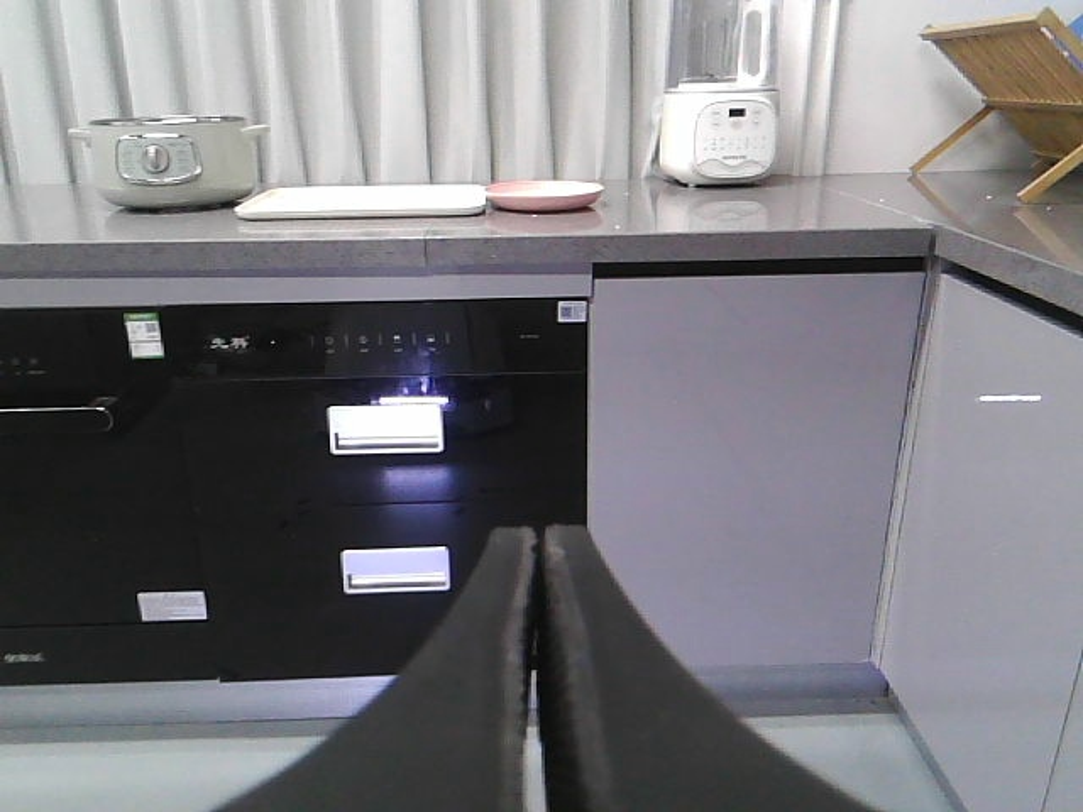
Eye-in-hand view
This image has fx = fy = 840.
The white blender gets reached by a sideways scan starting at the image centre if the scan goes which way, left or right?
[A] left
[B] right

[B] right

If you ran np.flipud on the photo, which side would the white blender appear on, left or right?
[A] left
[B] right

[B] right

